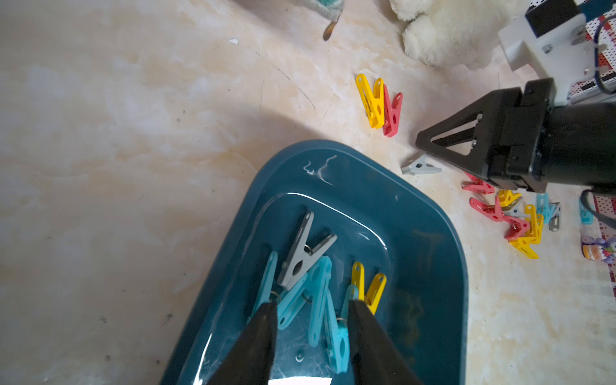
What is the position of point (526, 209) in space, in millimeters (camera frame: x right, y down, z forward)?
(342, 29, 343)

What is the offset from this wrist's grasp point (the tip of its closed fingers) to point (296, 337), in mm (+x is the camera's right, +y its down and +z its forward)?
(-11, 49, 61)

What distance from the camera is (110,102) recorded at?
0.138 meters

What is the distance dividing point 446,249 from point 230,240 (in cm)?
15.4

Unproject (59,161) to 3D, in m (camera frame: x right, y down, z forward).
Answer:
(-0.143, -0.015, 0.122)

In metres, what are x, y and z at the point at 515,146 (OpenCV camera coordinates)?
(0.148, -0.030, 0.157)

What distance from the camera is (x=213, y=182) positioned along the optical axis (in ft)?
0.508

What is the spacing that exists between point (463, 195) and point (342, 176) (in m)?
0.219

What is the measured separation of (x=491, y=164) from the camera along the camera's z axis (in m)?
0.176

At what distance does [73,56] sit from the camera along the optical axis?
13.4cm

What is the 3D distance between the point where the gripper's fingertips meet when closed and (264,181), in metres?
0.059

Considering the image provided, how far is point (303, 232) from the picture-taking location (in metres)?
0.163

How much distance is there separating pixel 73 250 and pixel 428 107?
0.354 meters

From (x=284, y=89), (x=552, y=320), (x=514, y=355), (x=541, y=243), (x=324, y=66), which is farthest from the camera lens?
(x=541, y=243)

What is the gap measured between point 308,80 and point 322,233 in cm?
13.7

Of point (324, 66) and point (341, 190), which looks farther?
point (324, 66)

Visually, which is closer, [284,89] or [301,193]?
[301,193]

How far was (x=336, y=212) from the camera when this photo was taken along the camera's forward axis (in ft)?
0.614

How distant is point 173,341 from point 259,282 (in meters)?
0.056

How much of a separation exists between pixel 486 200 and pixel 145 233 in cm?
38.5

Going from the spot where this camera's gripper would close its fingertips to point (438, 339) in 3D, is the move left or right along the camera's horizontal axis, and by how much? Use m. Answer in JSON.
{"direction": "right", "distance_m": 0.089}

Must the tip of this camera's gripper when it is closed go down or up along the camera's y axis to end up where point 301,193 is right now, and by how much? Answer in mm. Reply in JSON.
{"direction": "up", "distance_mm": 48}

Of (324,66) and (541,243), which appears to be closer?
(324,66)

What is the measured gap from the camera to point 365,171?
137 millimetres

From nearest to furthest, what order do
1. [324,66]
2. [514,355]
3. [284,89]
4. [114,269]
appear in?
1. [114,269]
2. [284,89]
3. [324,66]
4. [514,355]

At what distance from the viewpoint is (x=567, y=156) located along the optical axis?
15.0 cm

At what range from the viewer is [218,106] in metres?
0.167
